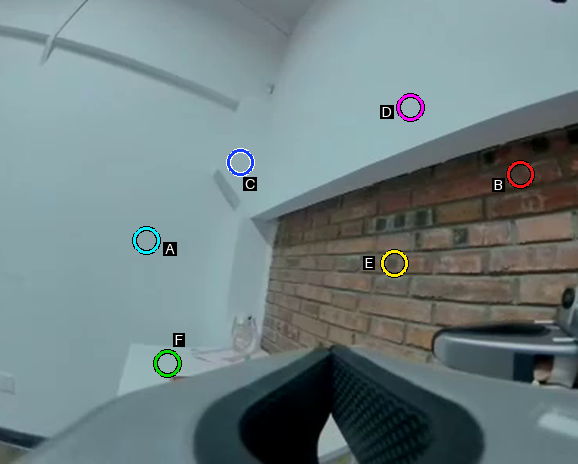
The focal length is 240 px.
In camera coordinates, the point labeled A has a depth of 113.2 centimetres.
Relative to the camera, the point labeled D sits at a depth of 46.4 centimetres.
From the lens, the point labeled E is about 58.8 centimetres away.
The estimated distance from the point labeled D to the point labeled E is 40.1 centimetres.
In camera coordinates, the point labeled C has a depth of 128.9 centimetres.
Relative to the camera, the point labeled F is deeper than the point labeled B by 46.3 centimetres.
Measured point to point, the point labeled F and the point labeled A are 60.6 centimetres apart.
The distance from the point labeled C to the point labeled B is 123.2 centimetres.
